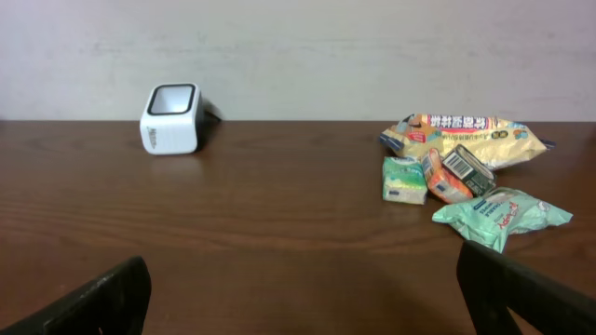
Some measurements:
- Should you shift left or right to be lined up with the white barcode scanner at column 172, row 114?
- Left.
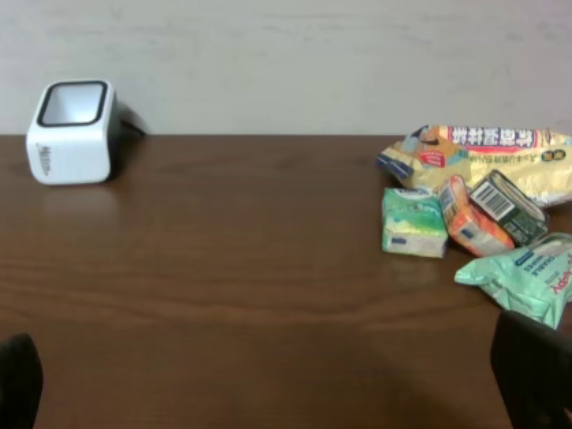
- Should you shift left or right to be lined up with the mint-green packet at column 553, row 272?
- Right.
